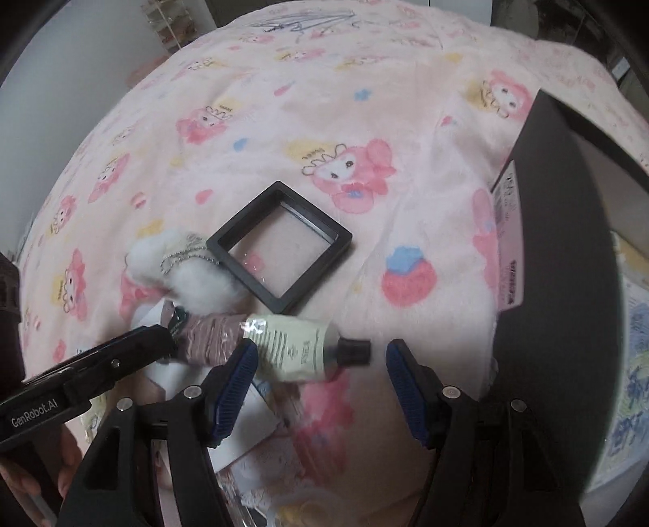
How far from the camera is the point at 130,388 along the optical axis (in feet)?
0.422

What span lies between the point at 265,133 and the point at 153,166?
0.142m

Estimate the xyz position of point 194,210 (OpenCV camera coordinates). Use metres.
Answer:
(-0.110, -0.057, 0.190)

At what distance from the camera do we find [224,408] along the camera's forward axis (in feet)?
0.230

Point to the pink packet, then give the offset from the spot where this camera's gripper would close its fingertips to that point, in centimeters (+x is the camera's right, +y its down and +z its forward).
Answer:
(211, 337), offset (-6.4, -0.2, 0.1)

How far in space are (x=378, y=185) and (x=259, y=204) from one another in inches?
3.55

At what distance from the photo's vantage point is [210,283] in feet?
0.458

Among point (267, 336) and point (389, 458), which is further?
point (267, 336)

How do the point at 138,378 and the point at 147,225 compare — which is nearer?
the point at 138,378

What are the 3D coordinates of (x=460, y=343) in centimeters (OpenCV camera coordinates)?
(6.6, 3.2, 10.4)

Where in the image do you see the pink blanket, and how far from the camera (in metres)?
[284,101], 0.235 metres

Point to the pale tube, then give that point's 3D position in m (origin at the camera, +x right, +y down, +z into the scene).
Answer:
(292, 345), at (-0.015, 0.033, 0.119)

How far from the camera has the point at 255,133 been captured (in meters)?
0.222

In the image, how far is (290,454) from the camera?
3.99 inches

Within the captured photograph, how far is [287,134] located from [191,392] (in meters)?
0.228

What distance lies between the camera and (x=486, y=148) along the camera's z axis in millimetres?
148

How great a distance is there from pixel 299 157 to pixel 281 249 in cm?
9.5

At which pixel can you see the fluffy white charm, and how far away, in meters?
(191, 280), 0.138 meters

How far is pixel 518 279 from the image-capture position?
105 mm

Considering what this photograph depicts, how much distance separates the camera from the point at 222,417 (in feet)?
0.218

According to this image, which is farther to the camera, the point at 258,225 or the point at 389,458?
the point at 258,225

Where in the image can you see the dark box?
[560,251]
